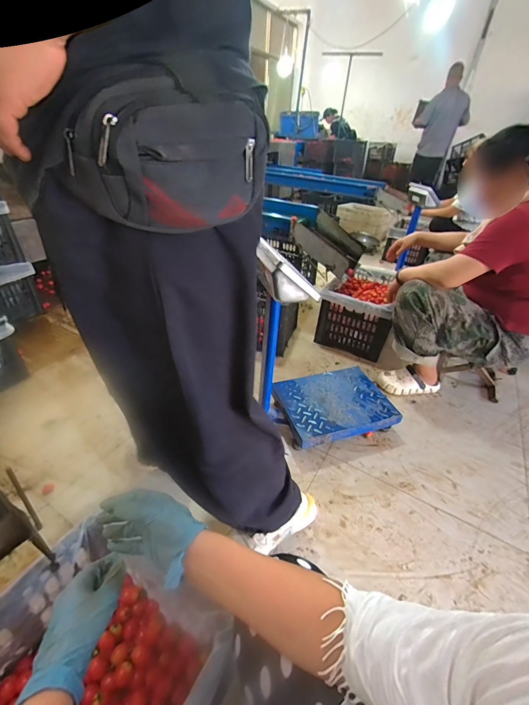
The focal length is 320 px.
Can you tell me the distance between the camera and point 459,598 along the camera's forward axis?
2.525ft

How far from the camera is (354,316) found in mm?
1488

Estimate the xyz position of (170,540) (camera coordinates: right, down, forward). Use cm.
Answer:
(-10.8, 21.4, 36.4)

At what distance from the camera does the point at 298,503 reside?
79.5cm

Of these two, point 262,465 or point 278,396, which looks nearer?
point 262,465

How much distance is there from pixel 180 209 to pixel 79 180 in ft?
0.357

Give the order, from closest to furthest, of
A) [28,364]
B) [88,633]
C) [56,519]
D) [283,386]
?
[88,633] → [56,519] → [283,386] → [28,364]

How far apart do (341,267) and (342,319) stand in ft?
0.791

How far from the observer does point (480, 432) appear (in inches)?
48.17

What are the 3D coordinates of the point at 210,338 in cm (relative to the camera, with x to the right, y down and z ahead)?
(-8.6, -2.2, 50.8)

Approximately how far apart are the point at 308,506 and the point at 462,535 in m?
0.474

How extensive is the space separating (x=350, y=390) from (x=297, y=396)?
0.216 m

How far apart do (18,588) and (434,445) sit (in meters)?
1.212

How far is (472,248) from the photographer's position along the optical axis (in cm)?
107.9

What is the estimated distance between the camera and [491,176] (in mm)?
1306

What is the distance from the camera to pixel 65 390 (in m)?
1.282

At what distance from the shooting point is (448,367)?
1.483m

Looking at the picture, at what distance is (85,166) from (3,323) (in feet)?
3.756

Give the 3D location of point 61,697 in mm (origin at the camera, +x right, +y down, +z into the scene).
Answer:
(-185, 315, 291)

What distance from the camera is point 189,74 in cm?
30.7

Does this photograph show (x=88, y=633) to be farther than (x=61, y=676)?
Yes

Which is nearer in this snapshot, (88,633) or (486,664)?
(486,664)

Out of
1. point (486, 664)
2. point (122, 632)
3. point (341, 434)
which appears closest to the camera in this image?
point (486, 664)
